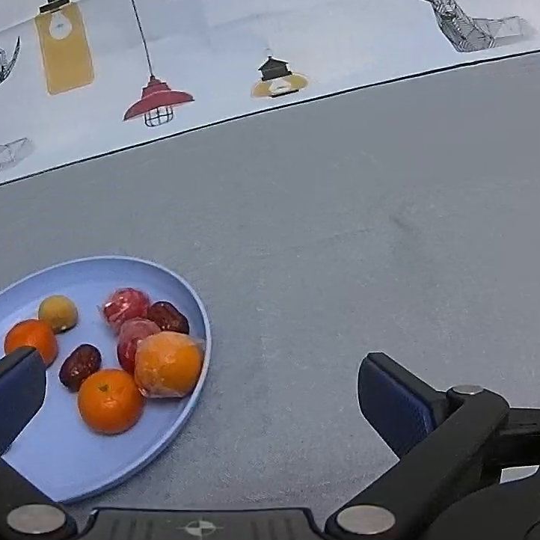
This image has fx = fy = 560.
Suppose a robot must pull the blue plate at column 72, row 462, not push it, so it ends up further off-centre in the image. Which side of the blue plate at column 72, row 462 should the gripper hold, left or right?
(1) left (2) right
1
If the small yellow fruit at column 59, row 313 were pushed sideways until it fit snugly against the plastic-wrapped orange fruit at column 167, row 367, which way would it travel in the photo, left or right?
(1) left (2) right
2
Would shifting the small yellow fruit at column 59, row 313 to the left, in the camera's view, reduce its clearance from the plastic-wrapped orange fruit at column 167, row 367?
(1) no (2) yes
1
